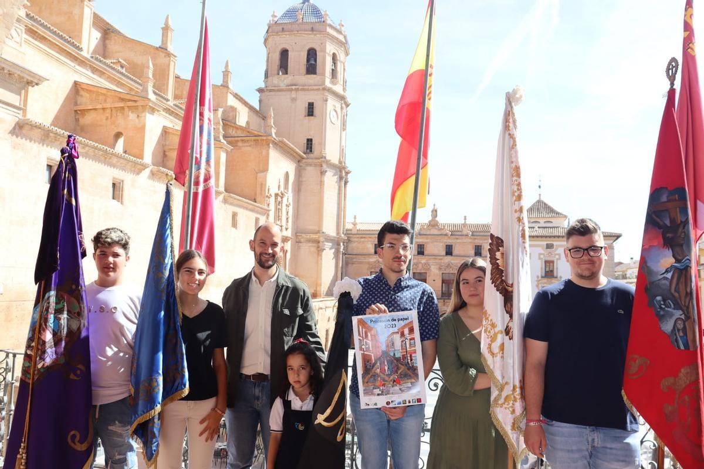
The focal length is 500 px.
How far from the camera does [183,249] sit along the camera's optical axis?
5.71 meters

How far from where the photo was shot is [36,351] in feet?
10.9

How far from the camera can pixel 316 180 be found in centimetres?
3722

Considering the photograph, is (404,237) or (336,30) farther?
(336,30)

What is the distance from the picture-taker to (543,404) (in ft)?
9.95

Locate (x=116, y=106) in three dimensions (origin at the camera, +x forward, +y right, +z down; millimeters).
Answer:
(18406, -8756, -4765)

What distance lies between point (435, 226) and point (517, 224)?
141ft

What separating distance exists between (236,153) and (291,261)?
30.4 ft

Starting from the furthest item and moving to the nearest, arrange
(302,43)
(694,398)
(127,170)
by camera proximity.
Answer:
(302,43)
(127,170)
(694,398)

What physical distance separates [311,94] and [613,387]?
37.2 m

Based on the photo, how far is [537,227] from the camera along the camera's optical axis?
41.8 meters

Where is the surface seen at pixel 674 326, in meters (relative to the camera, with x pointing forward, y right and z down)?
(2.78, 1.81, 0.52)

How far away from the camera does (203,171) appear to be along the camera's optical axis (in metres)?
6.41

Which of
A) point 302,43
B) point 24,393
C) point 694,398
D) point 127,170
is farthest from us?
point 302,43

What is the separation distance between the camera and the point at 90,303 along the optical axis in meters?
3.45

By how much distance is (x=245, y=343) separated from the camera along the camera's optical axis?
12.1 feet

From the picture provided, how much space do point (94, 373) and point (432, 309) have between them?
93.0 inches

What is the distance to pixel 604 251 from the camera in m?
3.02

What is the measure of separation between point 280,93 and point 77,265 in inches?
1454

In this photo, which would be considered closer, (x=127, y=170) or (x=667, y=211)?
(x=667, y=211)

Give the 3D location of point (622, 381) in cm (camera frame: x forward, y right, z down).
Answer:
(288, 157, 86)

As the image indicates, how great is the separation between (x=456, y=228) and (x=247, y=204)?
25291 mm
